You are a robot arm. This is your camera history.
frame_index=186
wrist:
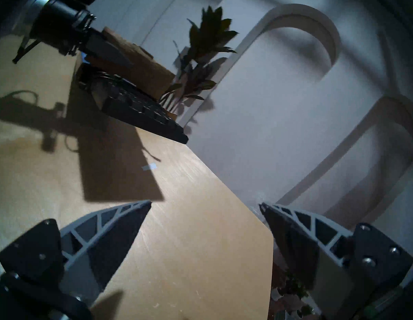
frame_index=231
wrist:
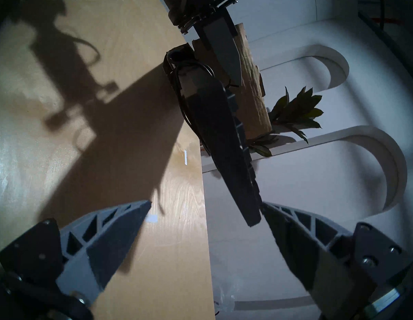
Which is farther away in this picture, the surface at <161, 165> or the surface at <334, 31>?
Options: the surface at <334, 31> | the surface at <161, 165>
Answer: the surface at <334, 31>
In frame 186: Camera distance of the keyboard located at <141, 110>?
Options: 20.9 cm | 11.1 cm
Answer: 20.9 cm
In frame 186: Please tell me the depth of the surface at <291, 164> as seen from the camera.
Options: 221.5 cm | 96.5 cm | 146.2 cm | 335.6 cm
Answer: 146.2 cm
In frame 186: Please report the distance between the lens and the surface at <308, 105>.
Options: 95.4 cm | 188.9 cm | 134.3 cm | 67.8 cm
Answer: 134.3 cm
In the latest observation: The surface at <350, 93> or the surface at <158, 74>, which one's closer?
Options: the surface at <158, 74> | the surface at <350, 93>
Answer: the surface at <158, 74>
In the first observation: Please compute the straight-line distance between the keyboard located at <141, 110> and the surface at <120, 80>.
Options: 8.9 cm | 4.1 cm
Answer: 8.9 cm
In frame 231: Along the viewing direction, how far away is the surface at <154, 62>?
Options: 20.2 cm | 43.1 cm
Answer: 43.1 cm
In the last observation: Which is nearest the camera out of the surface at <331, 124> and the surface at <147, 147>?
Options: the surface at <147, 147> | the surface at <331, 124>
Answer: the surface at <147, 147>
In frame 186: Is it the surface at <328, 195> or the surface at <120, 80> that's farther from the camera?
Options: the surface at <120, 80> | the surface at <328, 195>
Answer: the surface at <328, 195>
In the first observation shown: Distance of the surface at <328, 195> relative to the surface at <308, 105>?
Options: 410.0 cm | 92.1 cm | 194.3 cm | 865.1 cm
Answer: 92.1 cm
